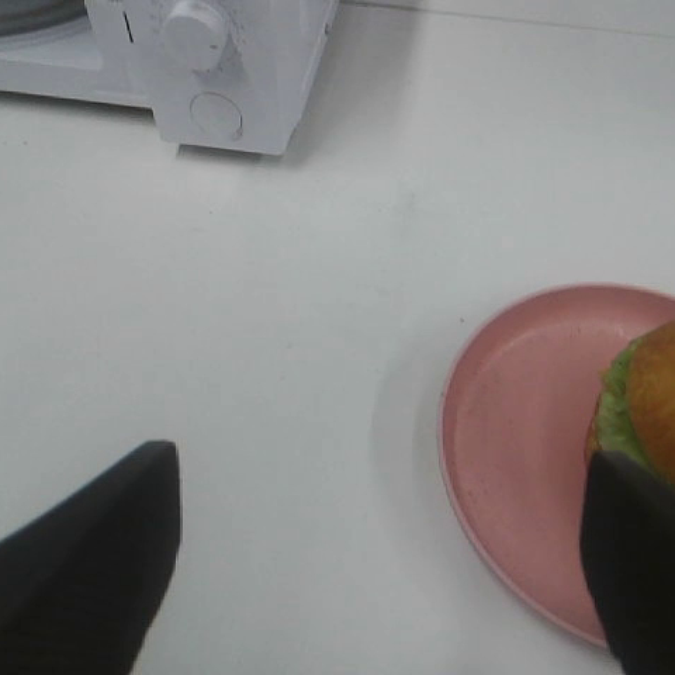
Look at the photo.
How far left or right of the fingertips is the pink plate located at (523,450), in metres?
Best guess: 0.075 metres to the right.

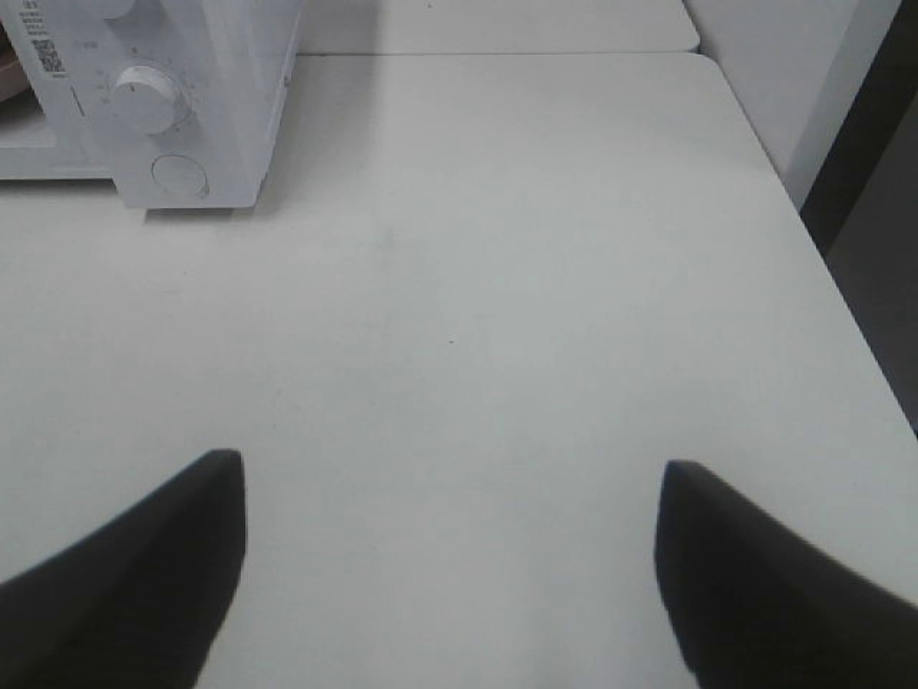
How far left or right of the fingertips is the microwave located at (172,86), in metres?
Best guess: 0.163 metres to the left.

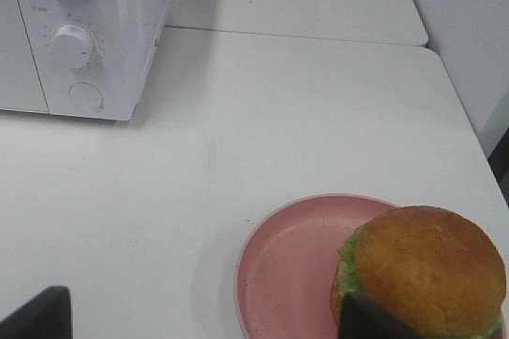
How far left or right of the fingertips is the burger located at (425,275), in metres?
Best guess: 0.140 metres to the right.

